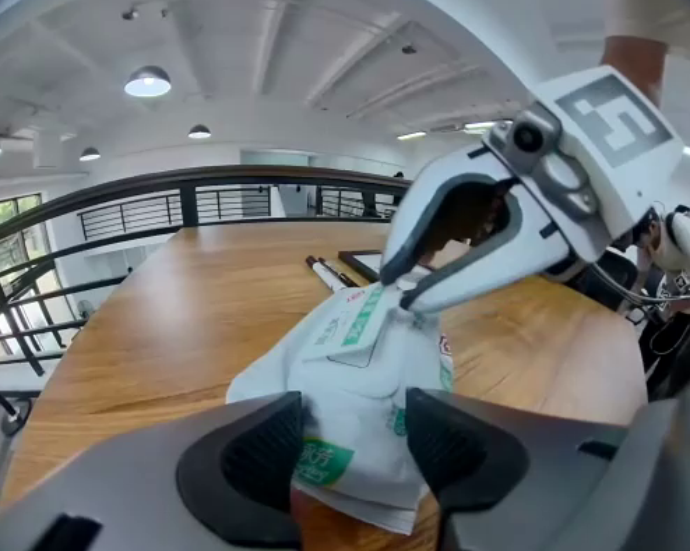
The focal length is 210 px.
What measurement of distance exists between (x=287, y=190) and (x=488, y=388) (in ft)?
25.763

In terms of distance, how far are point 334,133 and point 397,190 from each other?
22.244 feet

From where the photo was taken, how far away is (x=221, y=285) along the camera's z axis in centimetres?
29.4

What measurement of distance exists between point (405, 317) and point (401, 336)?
1.7 centimetres

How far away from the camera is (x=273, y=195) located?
19.838 feet

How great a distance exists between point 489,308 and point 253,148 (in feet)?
23.873

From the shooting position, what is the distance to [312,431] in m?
0.086

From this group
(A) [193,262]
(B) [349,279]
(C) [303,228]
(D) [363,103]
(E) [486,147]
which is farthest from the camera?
(D) [363,103]

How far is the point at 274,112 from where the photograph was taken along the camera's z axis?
204.65 inches

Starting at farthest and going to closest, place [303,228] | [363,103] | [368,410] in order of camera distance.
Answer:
[363,103]
[303,228]
[368,410]

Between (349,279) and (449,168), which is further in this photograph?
(349,279)

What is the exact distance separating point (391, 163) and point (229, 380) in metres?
8.853

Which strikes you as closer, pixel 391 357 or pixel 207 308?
pixel 391 357

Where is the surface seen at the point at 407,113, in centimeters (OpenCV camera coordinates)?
(179.5, -493.7, 541.5)

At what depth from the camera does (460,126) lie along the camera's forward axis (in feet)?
15.995

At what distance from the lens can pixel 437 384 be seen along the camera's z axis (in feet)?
0.385

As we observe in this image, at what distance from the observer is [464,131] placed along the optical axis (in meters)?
4.955

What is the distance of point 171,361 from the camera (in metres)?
0.151

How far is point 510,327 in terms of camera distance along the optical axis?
231 millimetres

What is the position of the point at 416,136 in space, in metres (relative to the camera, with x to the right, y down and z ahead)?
(2.392, -4.850, 6.359)

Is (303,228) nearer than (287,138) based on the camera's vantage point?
Yes

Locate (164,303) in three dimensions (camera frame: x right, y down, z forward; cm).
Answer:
(-24.4, 3.3, 23.4)

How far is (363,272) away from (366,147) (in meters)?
8.200
